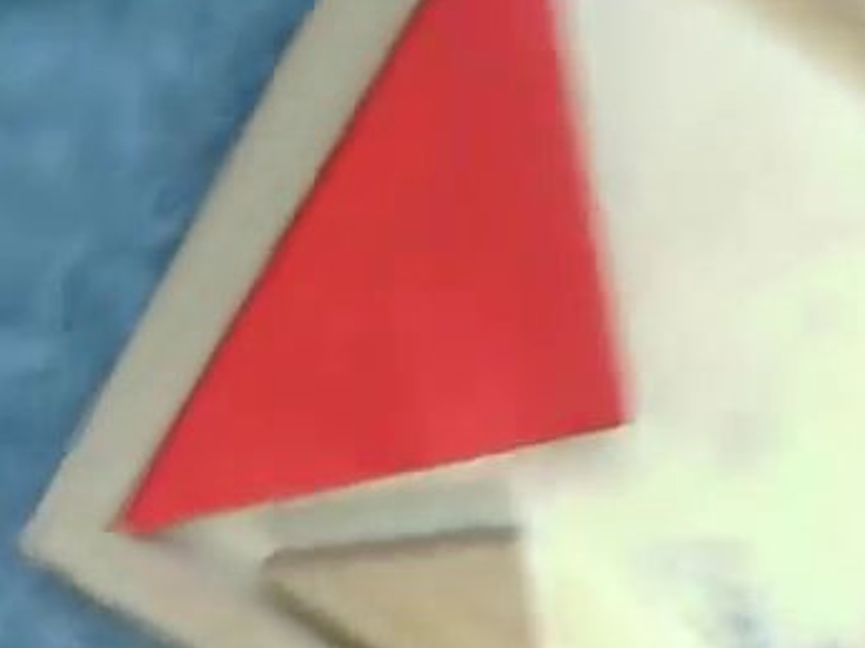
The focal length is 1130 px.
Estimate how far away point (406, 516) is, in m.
0.15
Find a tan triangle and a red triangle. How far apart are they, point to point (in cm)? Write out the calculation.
Tan triangle: at (423, 604), depth ≈ 15.5 cm
Red triangle: at (423, 327), depth ≈ 13.9 cm
Difference in the image plane ≈ 3.6 cm
Depth difference = 15.5 - 13.9 = 1.6 cm
Total distance = √(difference in the image plane² + depth difference²) = √(3.6² + 1.6²) = 3.9 cm
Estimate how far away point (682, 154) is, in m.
0.14
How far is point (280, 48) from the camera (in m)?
0.14
